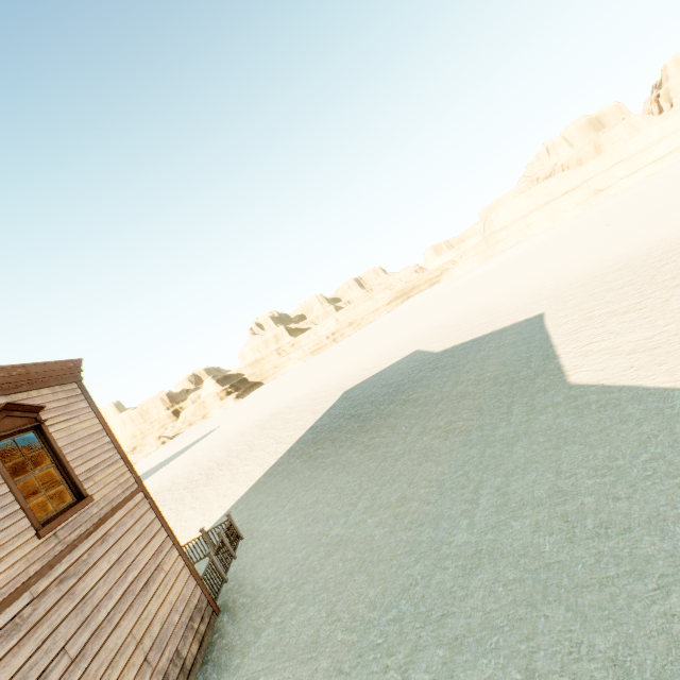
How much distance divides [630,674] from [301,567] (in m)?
6.55

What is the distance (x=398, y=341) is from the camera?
119 feet

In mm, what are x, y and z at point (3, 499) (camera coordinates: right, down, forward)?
(-5220, 2482, 5277)

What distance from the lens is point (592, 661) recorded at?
3.86m

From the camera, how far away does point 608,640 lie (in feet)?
13.0

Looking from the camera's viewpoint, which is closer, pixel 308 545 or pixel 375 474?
pixel 308 545

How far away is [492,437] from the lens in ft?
30.5

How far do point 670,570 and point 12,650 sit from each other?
8.52 m

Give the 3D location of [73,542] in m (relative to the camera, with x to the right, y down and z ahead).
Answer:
(-4.64, 3.53, 5.92)

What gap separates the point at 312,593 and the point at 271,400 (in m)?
43.5

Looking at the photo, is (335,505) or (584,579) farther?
(335,505)

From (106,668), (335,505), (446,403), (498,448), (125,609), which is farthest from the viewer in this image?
(446,403)

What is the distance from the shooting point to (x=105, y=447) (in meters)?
7.80

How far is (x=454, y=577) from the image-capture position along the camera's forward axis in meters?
5.82

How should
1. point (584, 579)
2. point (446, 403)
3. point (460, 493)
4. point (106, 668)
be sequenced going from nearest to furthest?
point (584, 579) → point (106, 668) → point (460, 493) → point (446, 403)

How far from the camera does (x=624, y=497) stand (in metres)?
5.54

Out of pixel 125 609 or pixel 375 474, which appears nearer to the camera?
pixel 125 609

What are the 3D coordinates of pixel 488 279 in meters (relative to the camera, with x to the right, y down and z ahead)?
(20.28, -8.22, 46.53)

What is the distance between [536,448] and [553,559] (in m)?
3.06

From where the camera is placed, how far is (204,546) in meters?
12.7

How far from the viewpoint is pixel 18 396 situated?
6.44 metres

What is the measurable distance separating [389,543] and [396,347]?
26.2 metres

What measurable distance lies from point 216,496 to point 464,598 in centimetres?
1585
